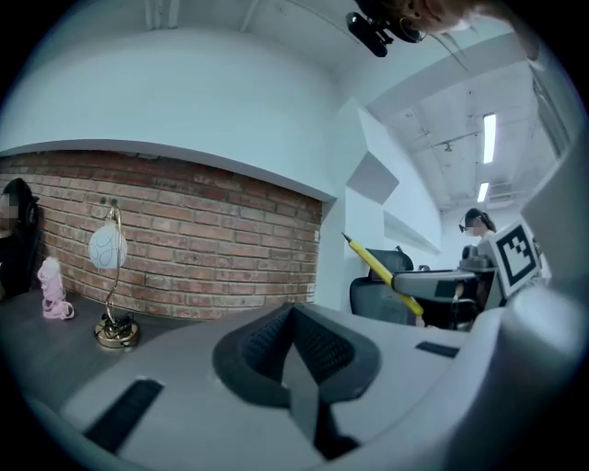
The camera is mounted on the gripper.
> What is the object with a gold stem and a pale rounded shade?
A lamp
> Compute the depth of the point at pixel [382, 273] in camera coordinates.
I'd estimate 18.4 centimeters.
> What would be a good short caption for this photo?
Robot gripper's view of a workspace
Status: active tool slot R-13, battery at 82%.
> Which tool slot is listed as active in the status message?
The active tool slot is R-13.
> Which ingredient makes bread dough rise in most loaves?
Yeast
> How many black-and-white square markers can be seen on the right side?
One
